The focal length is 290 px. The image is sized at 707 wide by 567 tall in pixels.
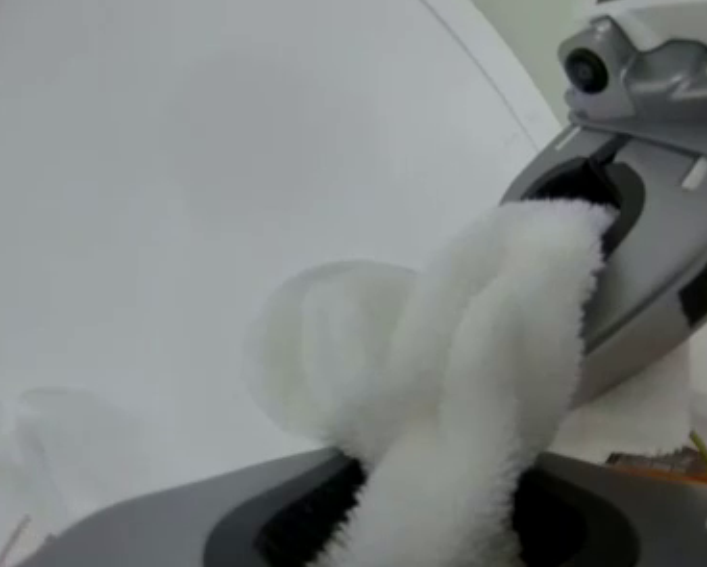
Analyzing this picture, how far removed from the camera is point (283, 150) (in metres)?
0.357

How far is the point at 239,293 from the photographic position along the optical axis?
363mm

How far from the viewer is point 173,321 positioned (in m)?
0.351

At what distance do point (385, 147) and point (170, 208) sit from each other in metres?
0.288

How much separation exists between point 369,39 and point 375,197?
0.244m

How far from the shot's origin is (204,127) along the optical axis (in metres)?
0.338

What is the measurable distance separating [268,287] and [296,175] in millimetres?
145

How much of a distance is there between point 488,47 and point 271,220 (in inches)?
18.17

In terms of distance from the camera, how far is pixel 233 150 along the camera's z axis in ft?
1.139

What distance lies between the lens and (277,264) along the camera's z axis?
36.8 centimetres

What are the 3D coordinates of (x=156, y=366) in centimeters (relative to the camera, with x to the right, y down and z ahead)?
(-26.4, 10.4, 35.0)

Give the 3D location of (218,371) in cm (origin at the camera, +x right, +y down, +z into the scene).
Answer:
(-18.1, 11.3, 36.4)

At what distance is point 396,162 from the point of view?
382 millimetres

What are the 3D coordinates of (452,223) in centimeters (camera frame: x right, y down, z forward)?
(14.3, -9.0, 40.3)

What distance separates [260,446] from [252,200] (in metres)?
0.335

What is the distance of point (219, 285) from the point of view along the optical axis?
0.358 m

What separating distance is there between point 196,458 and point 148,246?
0.970 ft

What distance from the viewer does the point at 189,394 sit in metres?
0.359
